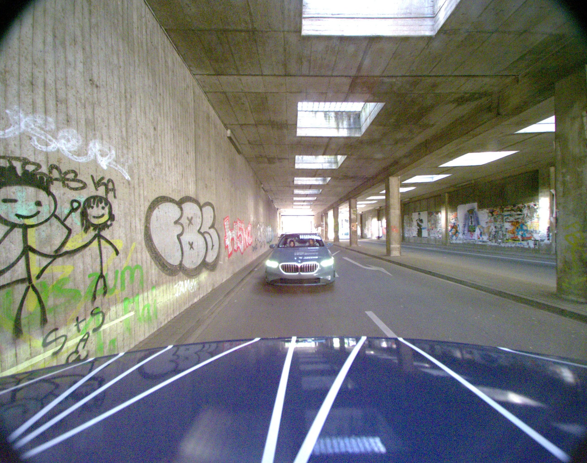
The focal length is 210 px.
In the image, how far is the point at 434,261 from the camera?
10.0 meters

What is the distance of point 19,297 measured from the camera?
1609 mm

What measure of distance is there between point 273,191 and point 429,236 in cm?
1587

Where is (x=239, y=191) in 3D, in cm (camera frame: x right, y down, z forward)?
(-224, -174, 843)

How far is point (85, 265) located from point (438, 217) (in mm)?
22926

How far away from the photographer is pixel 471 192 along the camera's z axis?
1538cm

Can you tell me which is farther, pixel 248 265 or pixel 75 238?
pixel 248 265

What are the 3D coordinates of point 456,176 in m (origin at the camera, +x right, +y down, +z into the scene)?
(10.22, -3.64, 13.03)

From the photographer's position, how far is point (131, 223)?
2739 mm

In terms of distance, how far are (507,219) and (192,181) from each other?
1762cm

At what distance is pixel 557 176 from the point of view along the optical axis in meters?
3.79

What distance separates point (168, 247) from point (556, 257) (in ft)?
23.3

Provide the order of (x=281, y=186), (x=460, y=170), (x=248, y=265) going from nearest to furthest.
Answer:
(x=248, y=265), (x=460, y=170), (x=281, y=186)

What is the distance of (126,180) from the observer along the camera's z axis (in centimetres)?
268

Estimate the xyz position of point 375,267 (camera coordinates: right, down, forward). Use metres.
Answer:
(3.50, 1.47, 8.94)

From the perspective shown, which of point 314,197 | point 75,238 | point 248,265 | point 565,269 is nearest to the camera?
point 75,238

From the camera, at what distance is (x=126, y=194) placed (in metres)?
2.68

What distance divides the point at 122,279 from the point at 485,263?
12.6 meters

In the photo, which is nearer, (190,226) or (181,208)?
(181,208)

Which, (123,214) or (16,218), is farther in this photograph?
(123,214)

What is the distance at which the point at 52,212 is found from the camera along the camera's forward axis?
1833 millimetres

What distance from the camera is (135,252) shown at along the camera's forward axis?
2.81 meters

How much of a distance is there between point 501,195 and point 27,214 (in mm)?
19307
